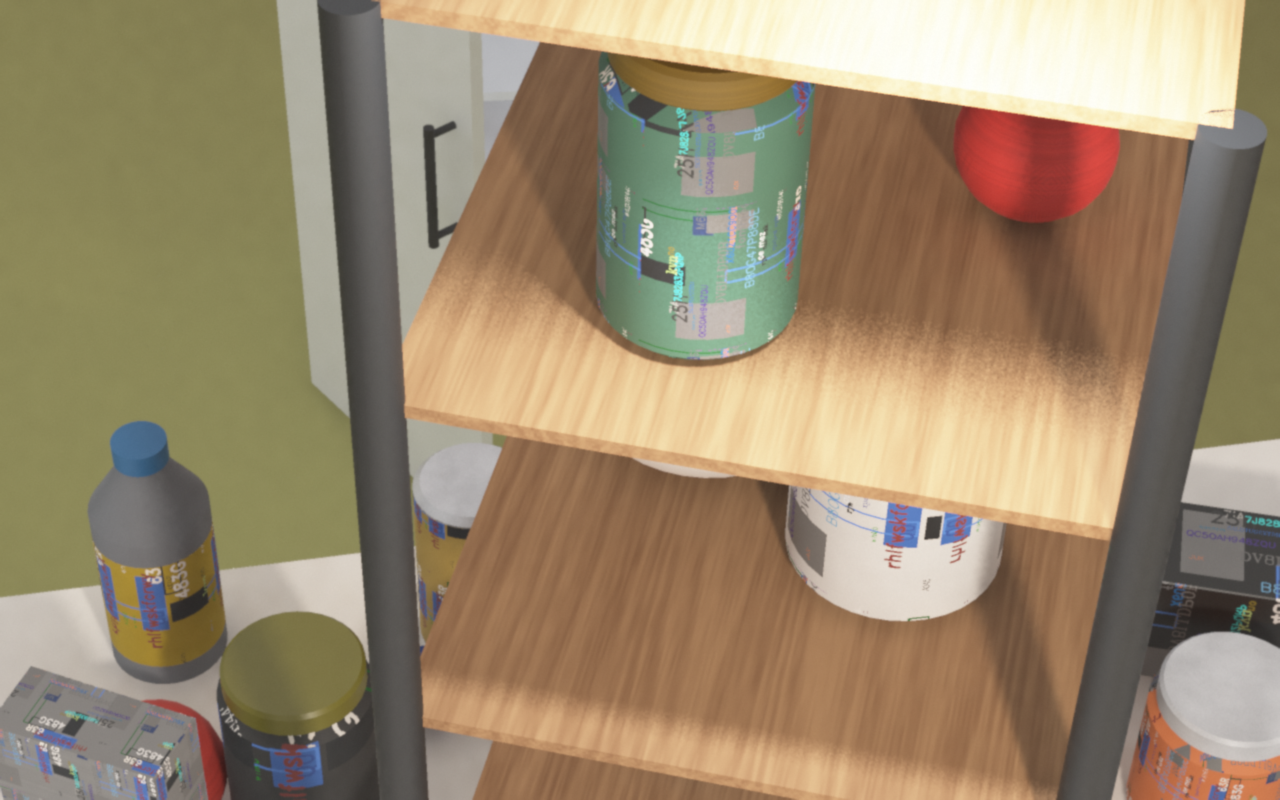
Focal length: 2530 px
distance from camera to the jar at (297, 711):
1.25 m
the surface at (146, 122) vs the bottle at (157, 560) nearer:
The bottle at (157, 560)
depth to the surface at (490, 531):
1.06 m
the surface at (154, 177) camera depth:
3.26 m
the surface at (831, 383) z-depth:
0.89 m
